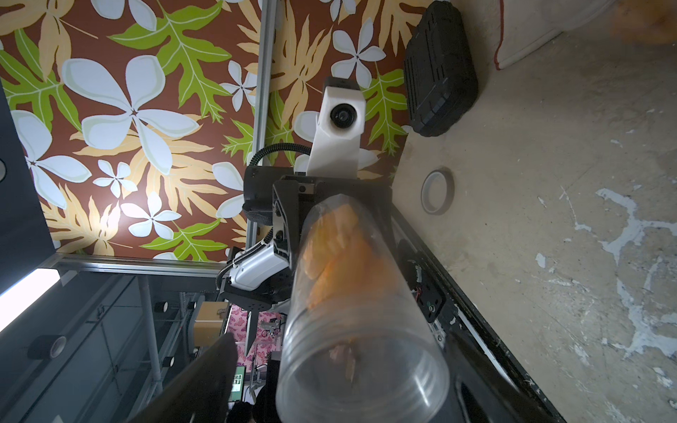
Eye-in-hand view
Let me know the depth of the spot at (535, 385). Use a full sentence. From the viewpoint of this photo, the spot at (535, 385) is 31.0 cm away.
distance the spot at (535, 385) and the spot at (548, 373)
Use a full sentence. In the real scene, the spot at (535, 385) and the spot at (548, 373) are separated by 3.5 cm, point to point.
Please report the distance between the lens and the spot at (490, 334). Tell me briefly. The spot at (490, 334) is at a depth of 37.2 cm.
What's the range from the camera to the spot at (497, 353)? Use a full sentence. In camera coordinates, the spot at (497, 353) has a depth of 35.8 cm.
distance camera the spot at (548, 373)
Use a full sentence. In camera coordinates, the spot at (548, 373) has a depth of 28.8 cm.
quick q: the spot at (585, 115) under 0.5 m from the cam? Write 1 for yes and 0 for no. 1
